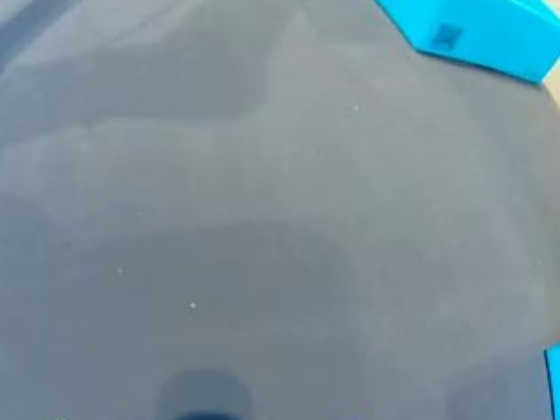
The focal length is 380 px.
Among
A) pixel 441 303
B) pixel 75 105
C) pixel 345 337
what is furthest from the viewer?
pixel 75 105

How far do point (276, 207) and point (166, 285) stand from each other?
0.363ft

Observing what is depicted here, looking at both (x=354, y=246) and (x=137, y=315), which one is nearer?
(x=137, y=315)

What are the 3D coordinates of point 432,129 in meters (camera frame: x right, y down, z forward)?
(0.177, -0.100, 0.404)

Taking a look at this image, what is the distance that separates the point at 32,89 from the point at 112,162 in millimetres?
167

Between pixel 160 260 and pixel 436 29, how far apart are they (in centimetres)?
46.6

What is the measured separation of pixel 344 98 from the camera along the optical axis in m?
0.396

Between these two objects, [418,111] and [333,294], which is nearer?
[333,294]

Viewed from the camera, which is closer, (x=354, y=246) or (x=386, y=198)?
(x=354, y=246)

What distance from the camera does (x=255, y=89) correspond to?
1.245 feet

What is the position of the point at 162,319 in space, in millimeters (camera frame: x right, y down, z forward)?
(-84, 78, 250)

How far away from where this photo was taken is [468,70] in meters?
0.499

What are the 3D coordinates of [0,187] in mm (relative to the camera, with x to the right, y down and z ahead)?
(-255, -36, 280)

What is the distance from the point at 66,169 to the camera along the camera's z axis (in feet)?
0.981

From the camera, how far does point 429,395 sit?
25.8 centimetres

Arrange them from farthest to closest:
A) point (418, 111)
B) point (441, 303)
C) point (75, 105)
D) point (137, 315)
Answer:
1. point (418, 111)
2. point (75, 105)
3. point (441, 303)
4. point (137, 315)

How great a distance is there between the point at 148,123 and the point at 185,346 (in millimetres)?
211

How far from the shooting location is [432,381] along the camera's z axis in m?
0.264

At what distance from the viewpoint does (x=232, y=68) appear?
0.393m

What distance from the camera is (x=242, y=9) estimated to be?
0.462m

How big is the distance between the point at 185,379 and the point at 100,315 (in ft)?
0.262

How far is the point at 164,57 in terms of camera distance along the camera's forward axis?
0.389 metres

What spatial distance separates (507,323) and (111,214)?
37.5 cm
